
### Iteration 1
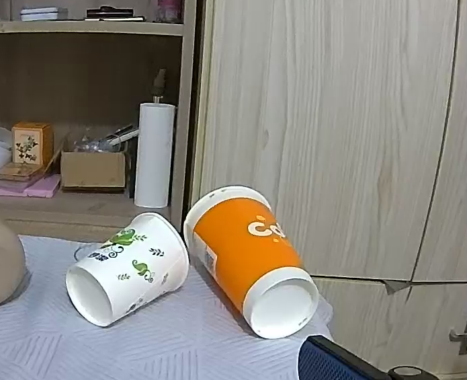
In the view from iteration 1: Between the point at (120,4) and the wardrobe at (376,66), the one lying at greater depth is the point at (120,4).

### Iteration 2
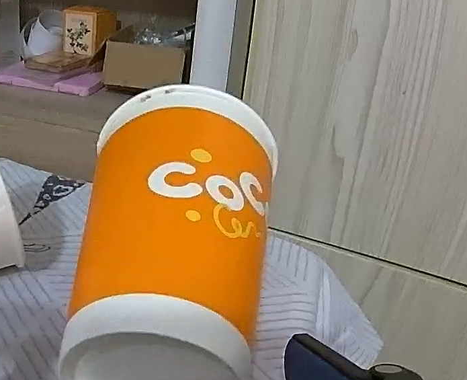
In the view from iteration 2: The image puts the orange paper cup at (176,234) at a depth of 156 mm.

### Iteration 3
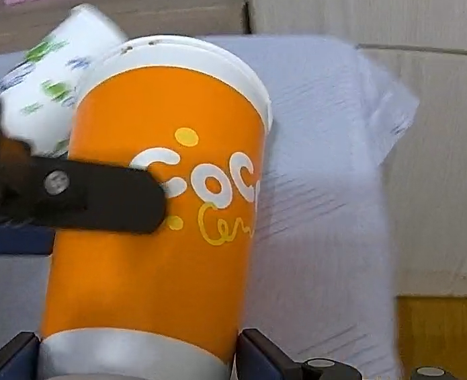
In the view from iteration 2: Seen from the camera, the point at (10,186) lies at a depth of 277 mm.
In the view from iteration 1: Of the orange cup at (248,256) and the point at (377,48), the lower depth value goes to the orange cup at (248,256).
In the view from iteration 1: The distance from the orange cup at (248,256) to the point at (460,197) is 552 mm.
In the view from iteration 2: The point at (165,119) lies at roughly 210 mm from the camera.
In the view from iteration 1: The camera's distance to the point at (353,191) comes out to 764 mm.
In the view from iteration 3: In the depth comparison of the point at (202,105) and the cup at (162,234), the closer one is the cup at (162,234).
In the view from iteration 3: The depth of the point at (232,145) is 153 mm.
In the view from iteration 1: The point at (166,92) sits 993 mm from the camera.
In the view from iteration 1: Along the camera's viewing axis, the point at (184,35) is 726 mm out.
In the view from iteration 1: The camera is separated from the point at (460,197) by 793 mm.
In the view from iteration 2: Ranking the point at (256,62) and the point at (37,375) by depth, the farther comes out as the point at (256,62).
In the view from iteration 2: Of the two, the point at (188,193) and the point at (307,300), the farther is the point at (307,300).
